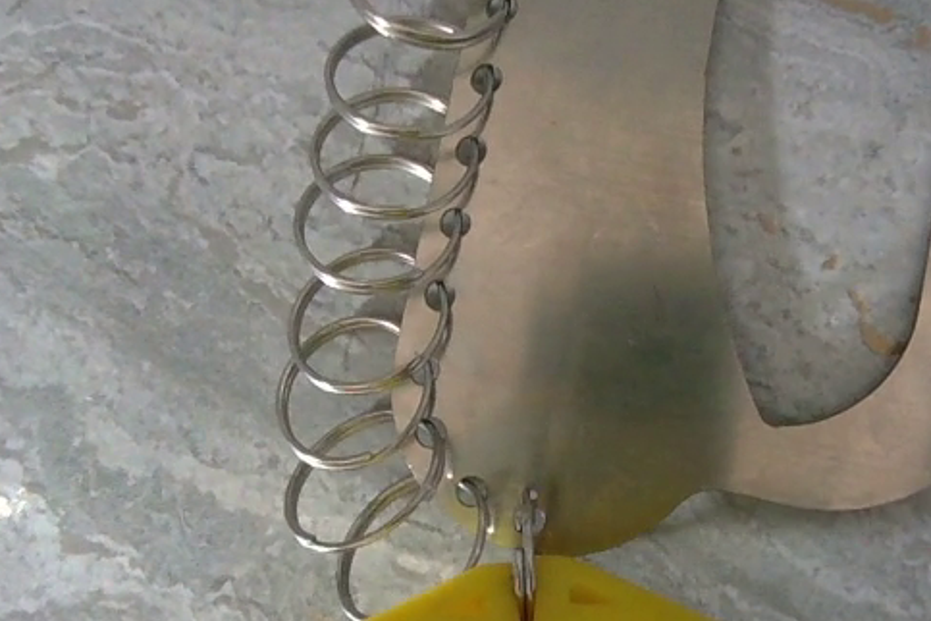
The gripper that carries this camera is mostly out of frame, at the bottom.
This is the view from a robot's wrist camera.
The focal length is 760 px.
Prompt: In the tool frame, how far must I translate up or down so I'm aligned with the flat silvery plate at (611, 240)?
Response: 4 cm up

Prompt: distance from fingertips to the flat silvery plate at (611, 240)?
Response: about 5 cm

